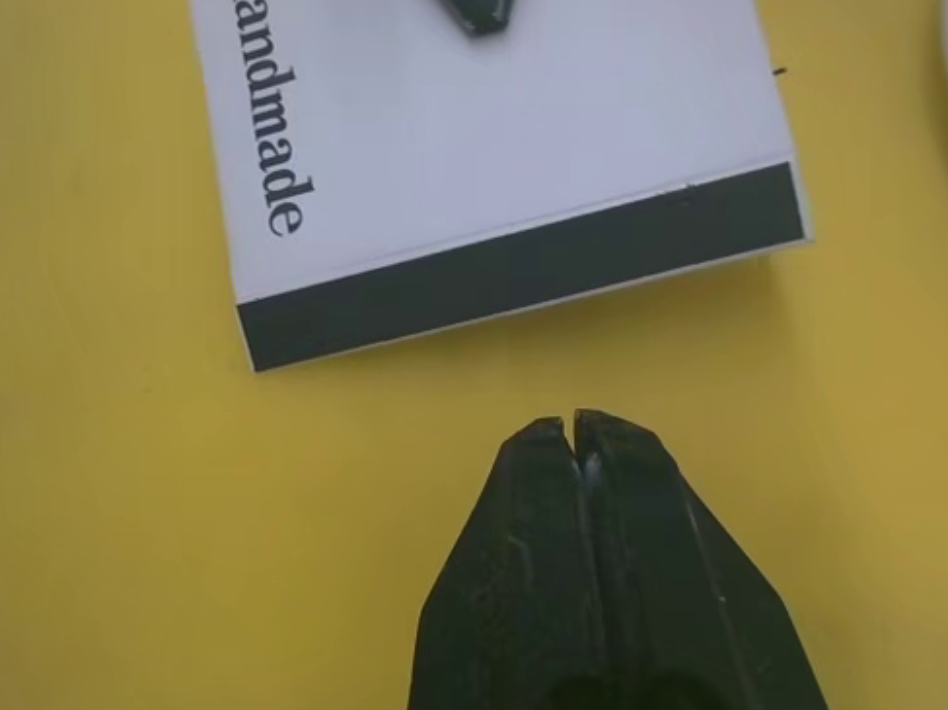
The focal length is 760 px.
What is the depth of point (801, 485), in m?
0.113
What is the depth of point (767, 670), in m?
0.061
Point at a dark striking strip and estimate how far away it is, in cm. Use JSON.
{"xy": [738, 214], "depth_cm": 10.7}
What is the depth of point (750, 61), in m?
0.109
